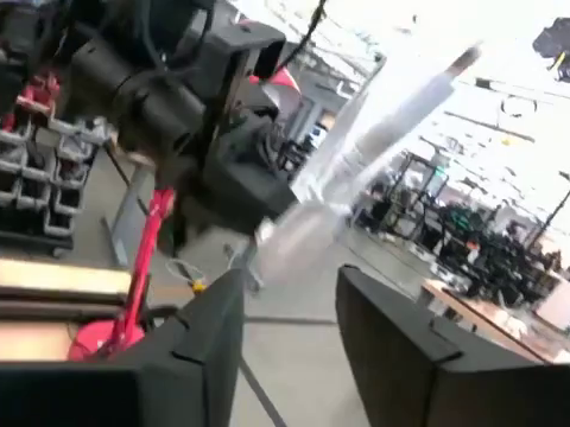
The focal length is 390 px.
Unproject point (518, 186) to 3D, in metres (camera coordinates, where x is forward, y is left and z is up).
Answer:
(4.881, -2.797, 0.321)

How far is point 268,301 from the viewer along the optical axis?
3387mm

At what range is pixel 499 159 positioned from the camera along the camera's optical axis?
4.97 metres

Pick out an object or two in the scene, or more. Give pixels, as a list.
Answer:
- blurred coil (374, 125)

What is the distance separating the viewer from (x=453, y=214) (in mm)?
5308

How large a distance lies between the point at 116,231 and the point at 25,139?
0.95 metres

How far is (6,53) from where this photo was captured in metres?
0.43

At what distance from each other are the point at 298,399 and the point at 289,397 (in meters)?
0.07

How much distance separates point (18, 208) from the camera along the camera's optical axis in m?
2.06

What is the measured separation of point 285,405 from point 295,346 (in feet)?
2.15

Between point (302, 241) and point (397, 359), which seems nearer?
point (397, 359)

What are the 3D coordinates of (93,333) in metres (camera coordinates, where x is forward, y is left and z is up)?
(0.639, 0.335, -0.211)

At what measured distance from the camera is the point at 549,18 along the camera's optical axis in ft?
13.02

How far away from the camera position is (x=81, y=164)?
2.21 meters

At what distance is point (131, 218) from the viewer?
8.947 feet

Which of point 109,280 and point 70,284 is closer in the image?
point 70,284

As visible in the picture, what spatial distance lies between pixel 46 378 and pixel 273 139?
0.730 ft

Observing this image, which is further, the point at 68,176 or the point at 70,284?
the point at 68,176
